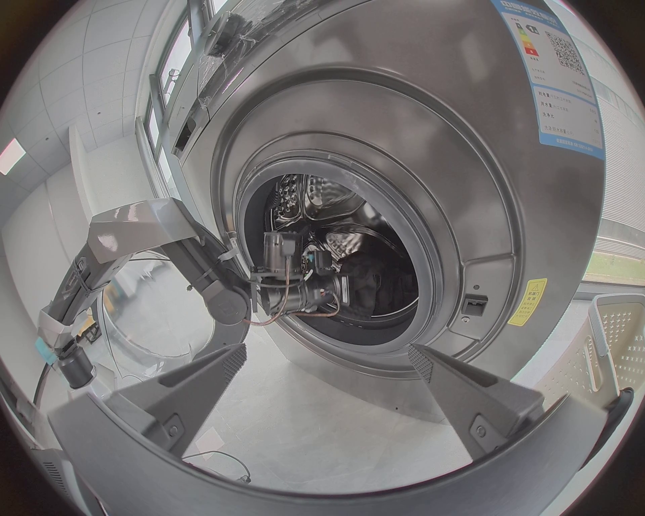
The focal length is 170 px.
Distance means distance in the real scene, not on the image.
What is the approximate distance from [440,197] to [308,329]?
0.323 metres

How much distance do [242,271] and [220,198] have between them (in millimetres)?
162

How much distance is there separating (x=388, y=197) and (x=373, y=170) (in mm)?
24

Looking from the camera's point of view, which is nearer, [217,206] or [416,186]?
[416,186]

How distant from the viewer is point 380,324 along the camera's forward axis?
29.1cm

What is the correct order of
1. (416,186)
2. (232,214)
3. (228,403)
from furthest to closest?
(228,403) > (232,214) > (416,186)

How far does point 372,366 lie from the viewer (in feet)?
0.922

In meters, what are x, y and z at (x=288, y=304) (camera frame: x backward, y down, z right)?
(-0.242, 0.067, -0.049)

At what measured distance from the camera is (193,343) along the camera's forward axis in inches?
13.43

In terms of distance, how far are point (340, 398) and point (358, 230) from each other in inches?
20.62

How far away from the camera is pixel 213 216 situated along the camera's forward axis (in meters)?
0.314

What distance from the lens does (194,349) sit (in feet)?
1.115

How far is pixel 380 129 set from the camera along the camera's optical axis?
10.3cm

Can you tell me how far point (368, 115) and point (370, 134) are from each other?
14 millimetres

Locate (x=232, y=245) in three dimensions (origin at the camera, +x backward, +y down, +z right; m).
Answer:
(-0.336, -0.025, -0.186)

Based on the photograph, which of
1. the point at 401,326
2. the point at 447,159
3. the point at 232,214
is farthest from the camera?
the point at 232,214

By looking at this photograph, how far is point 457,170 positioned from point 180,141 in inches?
16.49

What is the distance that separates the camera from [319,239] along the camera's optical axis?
0.594m

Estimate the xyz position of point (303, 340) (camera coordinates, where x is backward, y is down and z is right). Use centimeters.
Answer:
(-38.4, 19.4, -4.5)

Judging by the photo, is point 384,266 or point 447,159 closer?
point 447,159

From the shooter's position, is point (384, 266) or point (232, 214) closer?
point (232, 214)

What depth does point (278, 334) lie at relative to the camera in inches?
18.31

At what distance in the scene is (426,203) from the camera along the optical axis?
0.381 ft
